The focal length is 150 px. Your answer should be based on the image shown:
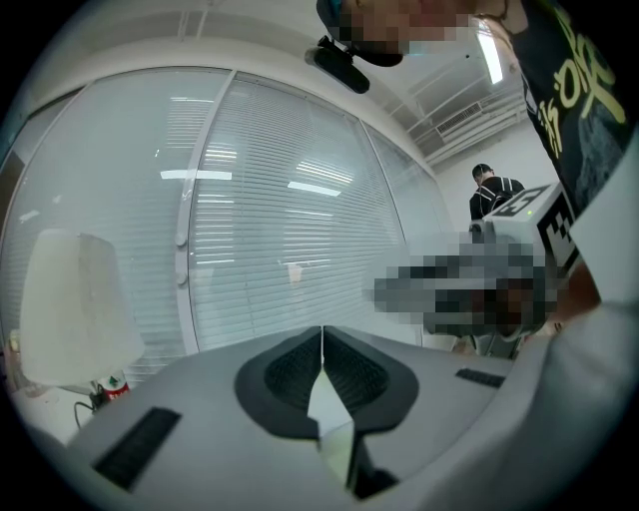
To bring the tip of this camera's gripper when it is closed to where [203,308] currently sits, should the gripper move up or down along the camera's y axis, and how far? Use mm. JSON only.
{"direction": "down", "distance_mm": 75}

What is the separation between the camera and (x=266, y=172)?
17.31 inches

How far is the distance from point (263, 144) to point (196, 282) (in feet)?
1.63

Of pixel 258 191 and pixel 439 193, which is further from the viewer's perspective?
pixel 439 193

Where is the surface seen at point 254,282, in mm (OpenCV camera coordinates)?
(-179, 73, 377)

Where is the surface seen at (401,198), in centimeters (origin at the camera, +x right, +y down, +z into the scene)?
(53.4, -38.3, 89.6)

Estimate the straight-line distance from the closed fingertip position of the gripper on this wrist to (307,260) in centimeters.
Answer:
36.9

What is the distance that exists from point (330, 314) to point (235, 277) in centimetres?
31.5

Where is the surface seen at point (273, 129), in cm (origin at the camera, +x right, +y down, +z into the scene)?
(-19.3, -50.5, 48.2)

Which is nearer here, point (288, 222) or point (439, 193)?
point (288, 222)

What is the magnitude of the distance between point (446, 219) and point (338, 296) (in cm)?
181.3

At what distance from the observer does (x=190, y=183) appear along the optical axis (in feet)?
1.01

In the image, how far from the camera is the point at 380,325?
578 millimetres

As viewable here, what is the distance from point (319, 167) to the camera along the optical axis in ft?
1.87

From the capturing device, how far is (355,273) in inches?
22.25

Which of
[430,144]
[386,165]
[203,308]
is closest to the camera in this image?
[203,308]

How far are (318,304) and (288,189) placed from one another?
39.3 cm

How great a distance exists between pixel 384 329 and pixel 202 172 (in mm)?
871

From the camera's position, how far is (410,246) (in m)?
0.83

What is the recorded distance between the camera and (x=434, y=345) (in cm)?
80.8

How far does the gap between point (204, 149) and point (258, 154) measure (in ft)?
0.58

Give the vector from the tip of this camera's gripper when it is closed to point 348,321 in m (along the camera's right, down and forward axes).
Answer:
(0.091, 0.185, 0.399)

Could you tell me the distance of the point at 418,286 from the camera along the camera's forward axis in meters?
0.09

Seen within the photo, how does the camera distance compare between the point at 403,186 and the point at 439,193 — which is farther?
the point at 439,193

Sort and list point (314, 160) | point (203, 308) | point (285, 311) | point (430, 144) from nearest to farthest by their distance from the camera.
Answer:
point (203, 308)
point (285, 311)
point (314, 160)
point (430, 144)

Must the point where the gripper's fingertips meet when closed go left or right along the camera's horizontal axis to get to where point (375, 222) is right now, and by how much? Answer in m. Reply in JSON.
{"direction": "right", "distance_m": 0.254}

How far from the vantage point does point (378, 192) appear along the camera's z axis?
30.08 inches
